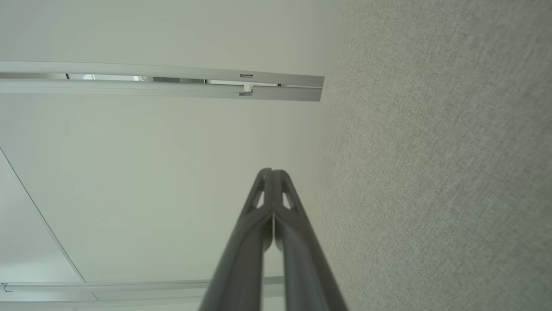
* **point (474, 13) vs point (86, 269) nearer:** Point (474, 13).
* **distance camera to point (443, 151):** 6.5 inches.
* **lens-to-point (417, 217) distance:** 7.3 inches.
